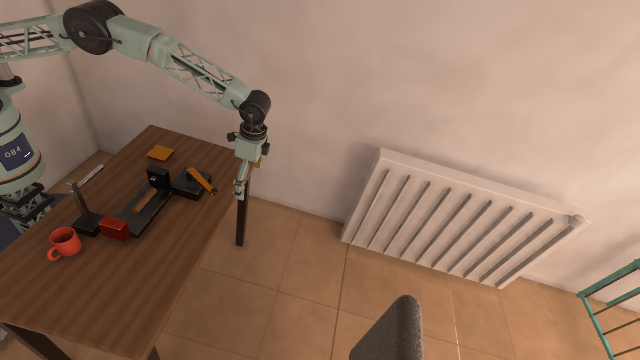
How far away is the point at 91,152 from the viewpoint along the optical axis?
235.6 cm

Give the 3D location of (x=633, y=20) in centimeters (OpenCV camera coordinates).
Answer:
(130.7, -66.5, 126.7)

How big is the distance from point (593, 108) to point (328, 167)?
145.6cm

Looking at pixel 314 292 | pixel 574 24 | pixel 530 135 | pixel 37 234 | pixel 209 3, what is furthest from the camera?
pixel 314 292

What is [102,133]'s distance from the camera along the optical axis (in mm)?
2298

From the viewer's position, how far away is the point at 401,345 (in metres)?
0.82

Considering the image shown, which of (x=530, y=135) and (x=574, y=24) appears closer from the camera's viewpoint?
(x=574, y=24)

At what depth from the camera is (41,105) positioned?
6.060 feet

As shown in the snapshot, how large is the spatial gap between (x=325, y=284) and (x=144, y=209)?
1.25 meters

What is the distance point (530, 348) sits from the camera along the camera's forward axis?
203.3 centimetres

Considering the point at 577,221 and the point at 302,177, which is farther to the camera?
the point at 302,177

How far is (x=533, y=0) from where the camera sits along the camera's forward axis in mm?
1287

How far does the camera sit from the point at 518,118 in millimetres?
1626

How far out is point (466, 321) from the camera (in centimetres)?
207.0

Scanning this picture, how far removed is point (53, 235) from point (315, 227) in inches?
63.01

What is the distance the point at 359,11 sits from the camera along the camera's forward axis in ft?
4.72

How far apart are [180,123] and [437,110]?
5.447ft

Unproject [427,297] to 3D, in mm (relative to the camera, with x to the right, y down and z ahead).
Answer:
(755, 825, 2134)

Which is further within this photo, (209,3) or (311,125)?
(311,125)

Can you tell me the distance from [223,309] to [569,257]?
2.43 metres

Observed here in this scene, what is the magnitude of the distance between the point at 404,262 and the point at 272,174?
3.922 feet

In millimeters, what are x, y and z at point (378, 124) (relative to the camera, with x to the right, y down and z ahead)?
(348, -330, 1807)

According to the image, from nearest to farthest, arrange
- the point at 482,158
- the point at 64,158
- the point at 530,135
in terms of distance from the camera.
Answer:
the point at 530,135 → the point at 482,158 → the point at 64,158
